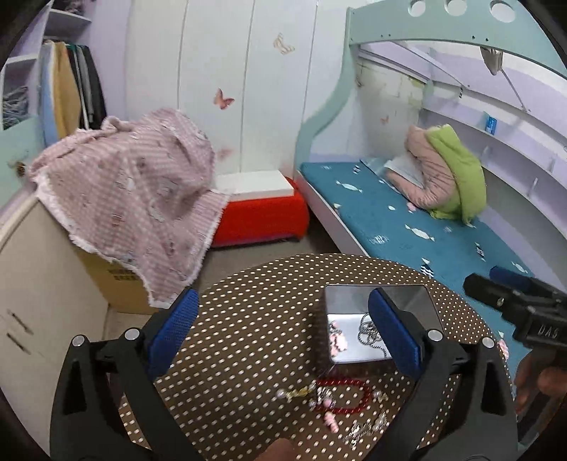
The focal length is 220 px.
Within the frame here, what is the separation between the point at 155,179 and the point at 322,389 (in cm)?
74.2

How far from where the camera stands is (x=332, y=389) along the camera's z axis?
0.189m

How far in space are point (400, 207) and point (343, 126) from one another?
713 millimetres

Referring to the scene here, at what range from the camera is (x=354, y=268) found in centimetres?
34.7

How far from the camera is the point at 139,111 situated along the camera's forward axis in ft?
3.070

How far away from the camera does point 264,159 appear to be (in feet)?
4.607

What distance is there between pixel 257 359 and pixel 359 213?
0.923m

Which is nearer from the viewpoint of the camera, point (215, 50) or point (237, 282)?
point (237, 282)

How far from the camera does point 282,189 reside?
48.63 inches

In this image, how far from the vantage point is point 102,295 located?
0.779 metres

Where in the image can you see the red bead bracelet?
(349, 395)

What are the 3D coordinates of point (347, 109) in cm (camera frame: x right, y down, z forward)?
(44.8, -83.3, 132.1)

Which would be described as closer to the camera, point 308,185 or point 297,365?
point 297,365

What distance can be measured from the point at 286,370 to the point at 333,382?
5.6 cm

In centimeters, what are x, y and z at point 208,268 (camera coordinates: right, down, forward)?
(-43.3, 23.5, 119.6)

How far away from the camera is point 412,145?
1.167 metres

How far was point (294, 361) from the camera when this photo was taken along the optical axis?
8.65 inches

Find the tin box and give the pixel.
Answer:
(331, 351)

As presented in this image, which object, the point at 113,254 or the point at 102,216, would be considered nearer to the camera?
the point at 102,216
